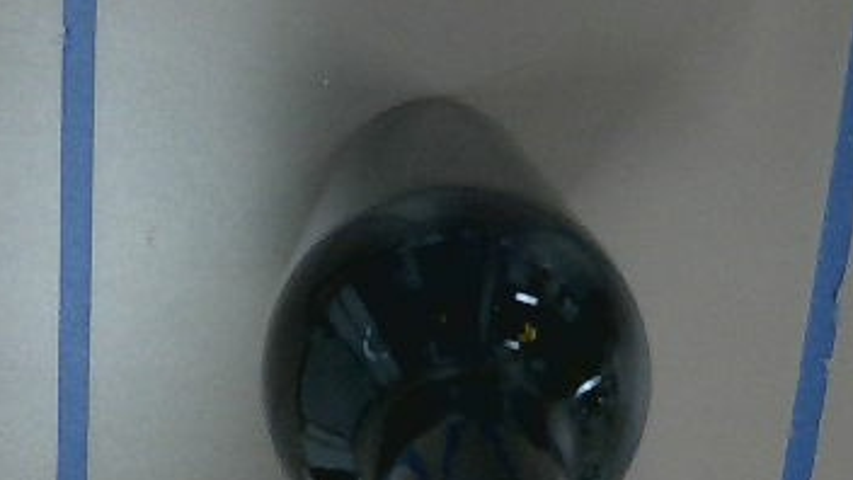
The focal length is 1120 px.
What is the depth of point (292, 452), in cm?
20.1
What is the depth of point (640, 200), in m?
0.354
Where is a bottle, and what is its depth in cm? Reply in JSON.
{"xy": [459, 357], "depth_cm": 18.2}
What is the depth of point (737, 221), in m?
0.356
